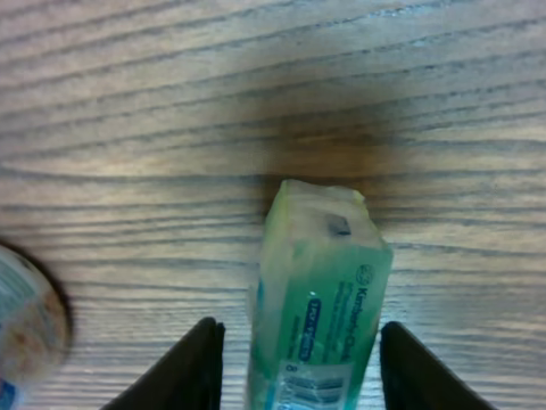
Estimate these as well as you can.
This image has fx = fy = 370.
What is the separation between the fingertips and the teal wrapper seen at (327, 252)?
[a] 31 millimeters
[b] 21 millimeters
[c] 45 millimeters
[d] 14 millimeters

a

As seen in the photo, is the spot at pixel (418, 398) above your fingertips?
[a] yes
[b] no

b

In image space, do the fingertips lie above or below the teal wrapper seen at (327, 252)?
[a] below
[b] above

a

